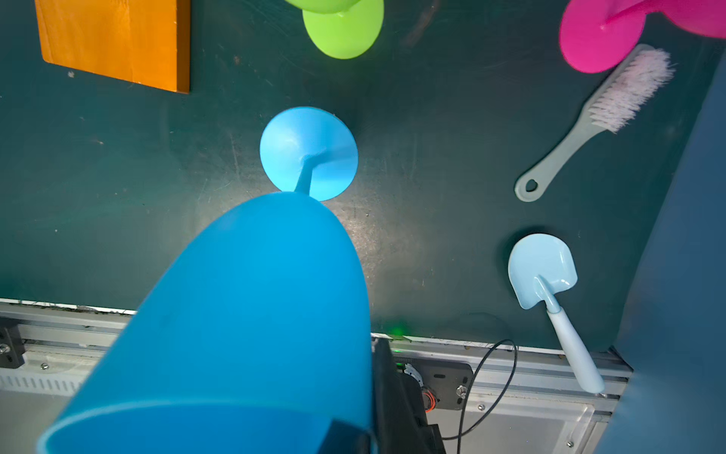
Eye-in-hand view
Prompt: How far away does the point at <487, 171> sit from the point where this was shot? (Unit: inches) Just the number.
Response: 10.9

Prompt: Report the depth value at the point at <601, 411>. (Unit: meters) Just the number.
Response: 0.366

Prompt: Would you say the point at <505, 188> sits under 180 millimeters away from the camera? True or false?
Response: false

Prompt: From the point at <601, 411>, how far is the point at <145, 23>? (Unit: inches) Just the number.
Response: 27.5

